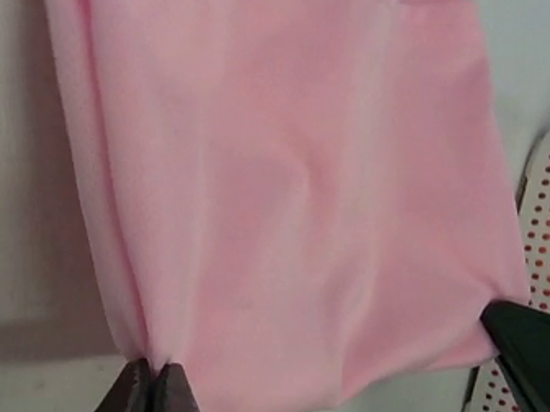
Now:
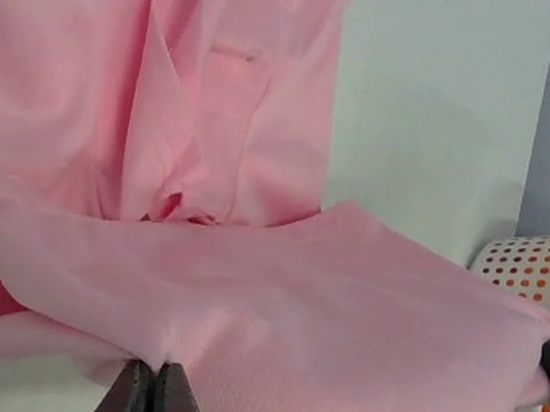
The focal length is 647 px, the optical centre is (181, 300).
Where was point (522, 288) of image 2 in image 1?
out of view
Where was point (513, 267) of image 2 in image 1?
out of view
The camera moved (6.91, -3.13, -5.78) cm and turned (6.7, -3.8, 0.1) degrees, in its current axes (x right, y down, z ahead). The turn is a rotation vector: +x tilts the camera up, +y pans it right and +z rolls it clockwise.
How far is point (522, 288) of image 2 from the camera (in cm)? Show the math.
In image 1: out of view, so can't triangulate
Depth ≈ 54.4 cm
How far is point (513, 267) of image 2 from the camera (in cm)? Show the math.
In image 1: out of view, so can't triangulate
Depth ≈ 55.8 cm
